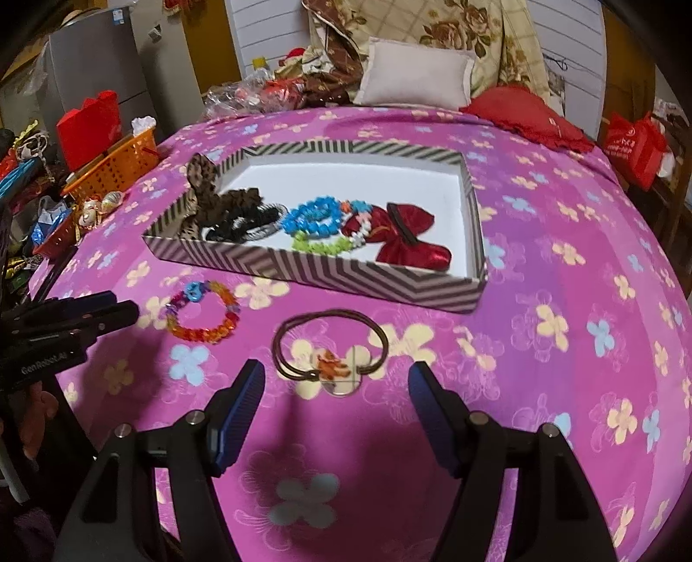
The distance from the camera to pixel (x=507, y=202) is 25.4 centimeters.
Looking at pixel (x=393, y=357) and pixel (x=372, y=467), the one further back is pixel (x=393, y=357).
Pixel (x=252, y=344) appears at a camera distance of 17.7 centimeters.
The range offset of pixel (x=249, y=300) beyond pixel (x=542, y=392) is 8.0 centimeters.
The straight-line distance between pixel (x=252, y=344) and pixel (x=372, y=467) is 11.3 centimeters.
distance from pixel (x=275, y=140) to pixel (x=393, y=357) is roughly 46.9 centimeters
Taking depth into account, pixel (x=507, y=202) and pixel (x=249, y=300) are 30.2 centimeters apart.
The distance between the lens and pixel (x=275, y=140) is 44.3 centimeters.
